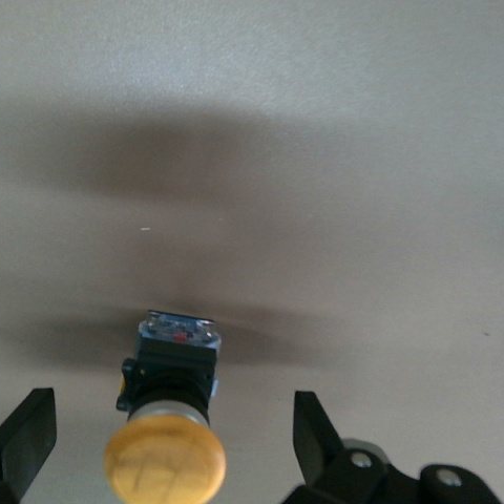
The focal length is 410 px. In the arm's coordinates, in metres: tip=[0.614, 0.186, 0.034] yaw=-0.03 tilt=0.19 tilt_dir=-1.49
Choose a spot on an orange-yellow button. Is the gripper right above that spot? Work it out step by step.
Orange-yellow button: pixel (164, 459)
Where the gripper would land: (178, 401)
Error right in the picture ~ -0.002 m
Error up in the picture ~ 0.010 m, ignoring height (the point only appears below the landing spot because of the viewpoint)
Picture right, in the arm's axes = (cos(yaw), sin(yaw)) = (cos(-0.03), sin(-0.03)) = (1.000, -0.030)
Picture up, in the arm's axes = (-sin(yaw), cos(yaw)) = (0.030, 1.000)
Move = error right * picture right + error up * picture up = -0.002 * (1.000, -0.030) + 0.010 * (0.030, 1.000) = (-0.002, 0.010) m
New position = tip + move = (0.614, 0.186) + (-0.002, 0.010) = (0.612, 0.196) m
Distance to move = sqrt((-0.002)**2 + 0.010**2) = 0.010 m
Lined up (within 0.02 m)? 0.010 < 0.02, so yes
